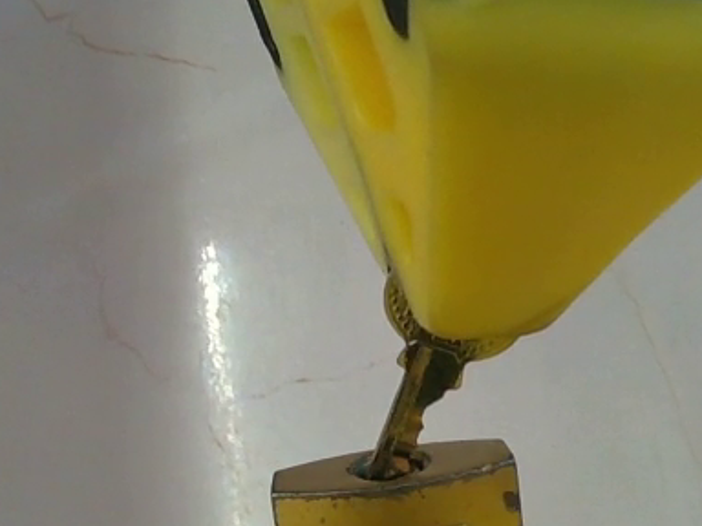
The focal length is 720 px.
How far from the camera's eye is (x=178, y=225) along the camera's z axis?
258 millimetres

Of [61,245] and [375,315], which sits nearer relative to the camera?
[375,315]

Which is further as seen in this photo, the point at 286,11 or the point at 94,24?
the point at 94,24

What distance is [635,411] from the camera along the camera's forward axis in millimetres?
189

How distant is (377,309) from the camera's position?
223 millimetres

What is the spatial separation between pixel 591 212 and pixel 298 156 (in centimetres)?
19.3

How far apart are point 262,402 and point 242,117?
4.00 inches

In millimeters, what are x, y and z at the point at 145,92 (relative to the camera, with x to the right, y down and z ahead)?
(-77, -64, 280)

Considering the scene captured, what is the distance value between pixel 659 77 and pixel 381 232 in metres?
0.033

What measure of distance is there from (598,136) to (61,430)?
240 millimetres

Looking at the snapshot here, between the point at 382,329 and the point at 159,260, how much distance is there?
0.087m

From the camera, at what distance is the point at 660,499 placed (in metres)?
0.180

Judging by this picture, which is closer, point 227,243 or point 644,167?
point 644,167

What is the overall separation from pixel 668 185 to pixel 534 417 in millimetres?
148

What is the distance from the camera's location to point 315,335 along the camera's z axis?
0.228 metres

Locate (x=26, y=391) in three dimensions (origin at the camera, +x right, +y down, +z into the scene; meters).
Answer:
(-0.116, 0.046, 0.261)

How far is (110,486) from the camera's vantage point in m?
0.238

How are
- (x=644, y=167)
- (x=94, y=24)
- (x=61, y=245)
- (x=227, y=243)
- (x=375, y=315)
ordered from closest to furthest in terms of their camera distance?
1. (x=644, y=167)
2. (x=375, y=315)
3. (x=227, y=243)
4. (x=61, y=245)
5. (x=94, y=24)

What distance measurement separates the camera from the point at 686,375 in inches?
7.36

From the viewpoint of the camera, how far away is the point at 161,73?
280mm

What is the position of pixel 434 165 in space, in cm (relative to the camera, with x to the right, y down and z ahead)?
(0.7, -0.8, 5.6)

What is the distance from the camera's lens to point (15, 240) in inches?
11.13

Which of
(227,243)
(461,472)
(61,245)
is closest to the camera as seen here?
(461,472)
